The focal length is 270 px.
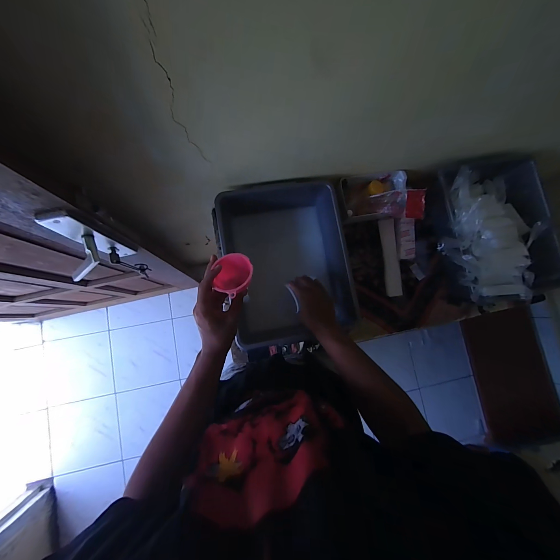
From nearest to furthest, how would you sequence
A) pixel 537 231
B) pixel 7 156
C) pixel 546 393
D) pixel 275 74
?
pixel 7 156 → pixel 275 74 → pixel 537 231 → pixel 546 393

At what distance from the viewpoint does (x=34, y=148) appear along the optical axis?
1.212 ft

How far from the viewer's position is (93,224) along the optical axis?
17.72 inches

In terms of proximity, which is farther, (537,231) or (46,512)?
(46,512)

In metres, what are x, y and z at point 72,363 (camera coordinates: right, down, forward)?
(-0.993, 0.396, 1.293)

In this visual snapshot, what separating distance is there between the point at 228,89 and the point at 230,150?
0.12m

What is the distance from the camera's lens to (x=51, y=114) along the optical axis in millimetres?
365

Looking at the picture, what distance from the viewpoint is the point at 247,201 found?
68.2 cm

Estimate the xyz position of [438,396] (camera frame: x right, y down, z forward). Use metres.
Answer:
(0.837, 0.614, 1.422)

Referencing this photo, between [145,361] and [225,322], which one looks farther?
[145,361]

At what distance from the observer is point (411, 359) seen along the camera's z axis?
56.17 inches

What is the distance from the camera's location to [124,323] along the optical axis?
1325mm

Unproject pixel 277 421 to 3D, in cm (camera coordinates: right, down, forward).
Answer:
(-0.3, 19.8, 38.1)

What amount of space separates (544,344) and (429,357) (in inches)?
18.60

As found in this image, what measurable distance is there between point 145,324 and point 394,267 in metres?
1.17

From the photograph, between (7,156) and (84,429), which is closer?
(7,156)

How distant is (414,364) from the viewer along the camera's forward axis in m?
1.43

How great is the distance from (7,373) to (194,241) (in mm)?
1131

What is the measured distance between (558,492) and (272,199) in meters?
1.57

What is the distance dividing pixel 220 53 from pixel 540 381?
160.1cm

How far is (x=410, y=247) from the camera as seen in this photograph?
29.94 inches

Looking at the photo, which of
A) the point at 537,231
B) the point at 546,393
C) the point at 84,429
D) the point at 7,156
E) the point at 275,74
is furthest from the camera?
the point at 84,429

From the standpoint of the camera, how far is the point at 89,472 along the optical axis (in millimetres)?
1216
